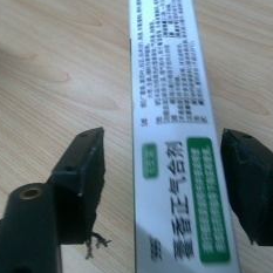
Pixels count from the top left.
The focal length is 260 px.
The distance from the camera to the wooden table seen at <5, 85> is 8.3 inches.
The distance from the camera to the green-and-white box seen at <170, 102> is 3.4 inches.
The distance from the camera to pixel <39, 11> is 9.7 inches.
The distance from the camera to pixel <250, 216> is 3.1 inches.
